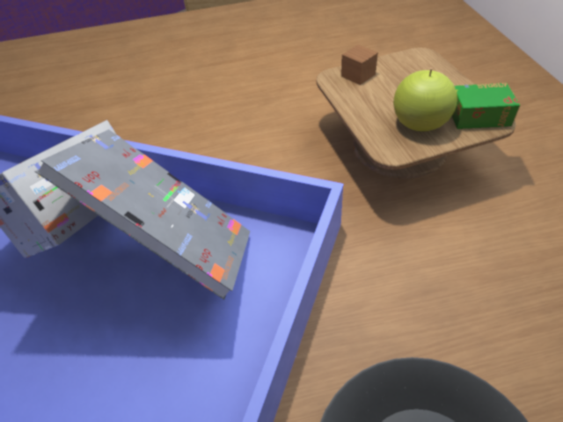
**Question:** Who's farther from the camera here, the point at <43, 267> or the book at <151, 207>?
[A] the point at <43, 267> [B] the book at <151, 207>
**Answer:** A

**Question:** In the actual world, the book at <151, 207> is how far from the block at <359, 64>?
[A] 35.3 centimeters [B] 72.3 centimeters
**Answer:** A

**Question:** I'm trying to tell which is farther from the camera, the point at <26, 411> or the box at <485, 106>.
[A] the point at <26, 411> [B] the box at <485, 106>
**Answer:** B

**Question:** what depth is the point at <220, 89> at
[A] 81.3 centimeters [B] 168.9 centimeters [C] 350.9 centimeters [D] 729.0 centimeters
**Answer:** A

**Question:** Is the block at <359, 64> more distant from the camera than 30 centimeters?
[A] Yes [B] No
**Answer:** A

